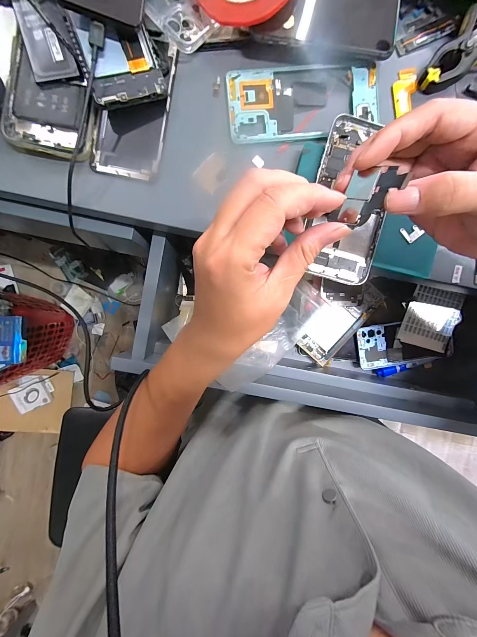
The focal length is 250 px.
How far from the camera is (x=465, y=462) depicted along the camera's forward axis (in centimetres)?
103.8

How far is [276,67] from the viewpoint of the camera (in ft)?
0.870

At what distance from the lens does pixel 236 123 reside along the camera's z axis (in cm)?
26.7

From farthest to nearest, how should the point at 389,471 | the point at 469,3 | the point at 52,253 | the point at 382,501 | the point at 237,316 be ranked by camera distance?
1. the point at 52,253
2. the point at 469,3
3. the point at 389,471
4. the point at 382,501
5. the point at 237,316

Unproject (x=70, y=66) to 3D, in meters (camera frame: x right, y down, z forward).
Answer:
(-0.168, -0.251, 0.247)

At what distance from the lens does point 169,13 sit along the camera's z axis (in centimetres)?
24.8

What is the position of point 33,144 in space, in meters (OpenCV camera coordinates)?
(-0.208, -0.177, 0.251)

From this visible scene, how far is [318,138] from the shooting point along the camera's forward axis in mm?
268

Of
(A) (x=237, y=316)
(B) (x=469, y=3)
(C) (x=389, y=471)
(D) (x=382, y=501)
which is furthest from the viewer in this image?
(B) (x=469, y=3)

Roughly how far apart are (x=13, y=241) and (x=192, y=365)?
1.167m

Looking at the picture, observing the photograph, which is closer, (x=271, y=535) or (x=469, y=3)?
(x=271, y=535)

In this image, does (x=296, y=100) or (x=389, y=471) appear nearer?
(x=389, y=471)

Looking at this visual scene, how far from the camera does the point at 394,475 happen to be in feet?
0.744

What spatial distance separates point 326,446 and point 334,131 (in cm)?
31.8

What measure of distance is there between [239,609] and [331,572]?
61 mm

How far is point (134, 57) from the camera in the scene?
244mm

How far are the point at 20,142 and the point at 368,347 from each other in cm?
53.6

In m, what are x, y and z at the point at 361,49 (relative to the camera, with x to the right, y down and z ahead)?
(0.128, -0.278, 0.257)

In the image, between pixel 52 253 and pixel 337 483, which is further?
pixel 52 253

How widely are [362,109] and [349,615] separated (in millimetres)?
412

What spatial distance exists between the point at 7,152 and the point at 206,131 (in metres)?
0.214

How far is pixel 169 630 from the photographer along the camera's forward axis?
14.2cm

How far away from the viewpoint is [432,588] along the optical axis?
0.489ft
